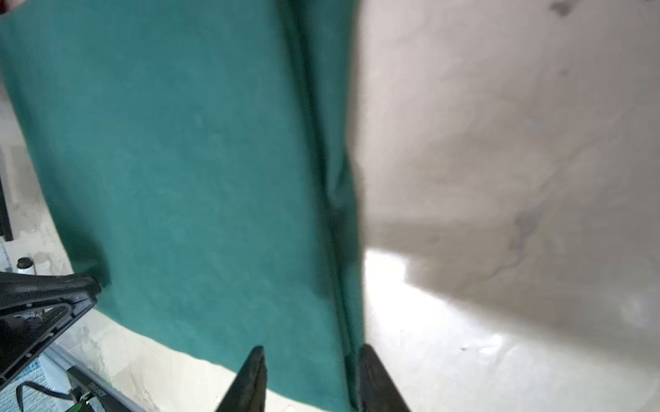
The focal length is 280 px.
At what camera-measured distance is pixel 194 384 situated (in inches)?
9.06

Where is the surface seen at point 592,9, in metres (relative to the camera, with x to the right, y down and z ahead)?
(0.065, -0.046, 0.075)

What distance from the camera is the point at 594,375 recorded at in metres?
0.097

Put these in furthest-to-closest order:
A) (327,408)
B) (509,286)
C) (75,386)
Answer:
(75,386)
(327,408)
(509,286)

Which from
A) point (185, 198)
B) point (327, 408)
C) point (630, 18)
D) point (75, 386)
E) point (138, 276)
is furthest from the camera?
point (75, 386)

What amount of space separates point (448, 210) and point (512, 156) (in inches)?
0.96

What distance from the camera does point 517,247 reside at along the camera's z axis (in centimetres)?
9.7

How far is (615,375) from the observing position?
0.094m

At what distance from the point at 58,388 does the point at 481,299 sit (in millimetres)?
756

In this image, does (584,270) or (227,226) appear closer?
(584,270)

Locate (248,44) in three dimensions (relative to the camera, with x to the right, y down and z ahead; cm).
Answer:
(-2.8, -5.1, 9.3)

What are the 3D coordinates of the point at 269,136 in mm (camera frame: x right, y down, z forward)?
(-23, -25, 104)

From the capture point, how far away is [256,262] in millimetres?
124

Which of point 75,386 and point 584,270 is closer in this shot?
point 584,270

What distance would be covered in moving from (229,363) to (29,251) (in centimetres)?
41.9

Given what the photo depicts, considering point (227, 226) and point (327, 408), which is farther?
point (327, 408)

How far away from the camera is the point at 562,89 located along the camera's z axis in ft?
0.266

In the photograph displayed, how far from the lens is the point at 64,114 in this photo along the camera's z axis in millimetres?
158

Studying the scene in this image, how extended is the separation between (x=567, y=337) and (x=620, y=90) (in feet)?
0.232

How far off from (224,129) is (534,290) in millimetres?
121

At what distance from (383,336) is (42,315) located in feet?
0.750

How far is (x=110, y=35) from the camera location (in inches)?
4.54

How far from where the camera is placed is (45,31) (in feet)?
0.476
